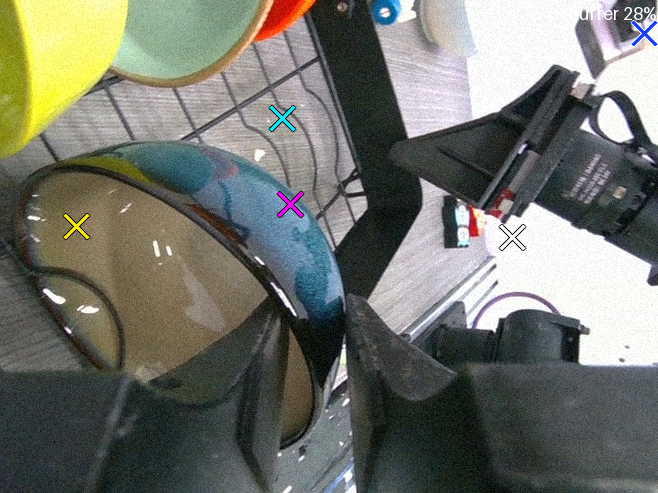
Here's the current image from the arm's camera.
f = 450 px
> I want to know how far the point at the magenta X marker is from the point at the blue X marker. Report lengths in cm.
28.0 centimetres
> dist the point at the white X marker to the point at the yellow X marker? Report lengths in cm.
72.0 centimetres
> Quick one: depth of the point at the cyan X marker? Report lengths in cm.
32.0 centimetres
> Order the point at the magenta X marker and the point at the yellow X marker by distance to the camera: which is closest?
The point at the magenta X marker
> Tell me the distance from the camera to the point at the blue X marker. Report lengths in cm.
27.7 centimetres
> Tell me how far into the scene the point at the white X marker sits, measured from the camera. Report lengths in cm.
75.7 centimetres
